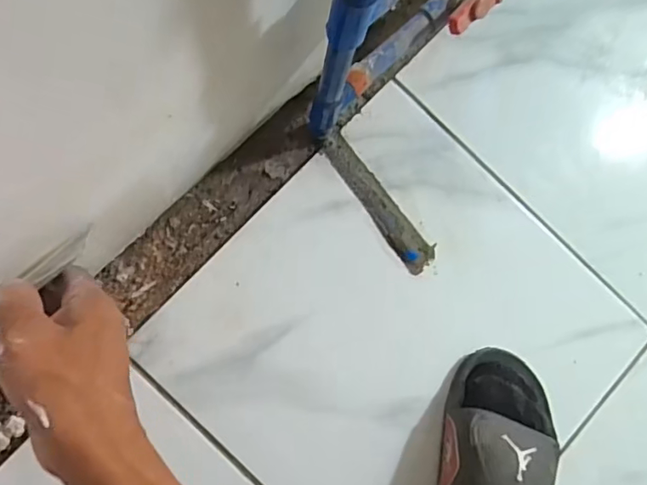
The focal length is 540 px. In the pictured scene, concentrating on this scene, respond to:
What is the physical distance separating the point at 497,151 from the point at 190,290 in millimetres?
355

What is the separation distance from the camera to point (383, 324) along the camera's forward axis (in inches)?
21.89

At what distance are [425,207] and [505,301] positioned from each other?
0.413ft

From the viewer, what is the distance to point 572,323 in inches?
22.30

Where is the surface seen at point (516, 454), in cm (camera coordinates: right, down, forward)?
(17.0, 18.8, 48.6)

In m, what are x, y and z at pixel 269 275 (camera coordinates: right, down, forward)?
(-0.054, 0.033, 0.542)

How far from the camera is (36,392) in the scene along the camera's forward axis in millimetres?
250

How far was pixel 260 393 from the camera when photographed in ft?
1.742

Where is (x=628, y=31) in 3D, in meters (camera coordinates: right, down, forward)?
(0.336, -0.233, 0.620)

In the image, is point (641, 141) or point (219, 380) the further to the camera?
point (641, 141)

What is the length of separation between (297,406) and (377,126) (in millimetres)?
299

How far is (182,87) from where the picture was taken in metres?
0.329

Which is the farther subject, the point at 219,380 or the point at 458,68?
the point at 458,68

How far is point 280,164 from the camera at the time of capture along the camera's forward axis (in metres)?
0.566

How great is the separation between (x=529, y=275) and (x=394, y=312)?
143 millimetres

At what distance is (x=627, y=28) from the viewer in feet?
2.035

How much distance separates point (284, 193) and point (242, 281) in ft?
0.326

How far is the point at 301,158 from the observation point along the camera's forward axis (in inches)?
22.29

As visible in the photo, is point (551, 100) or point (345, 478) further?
point (551, 100)

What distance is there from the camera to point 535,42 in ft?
2.002

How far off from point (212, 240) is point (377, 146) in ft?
0.645
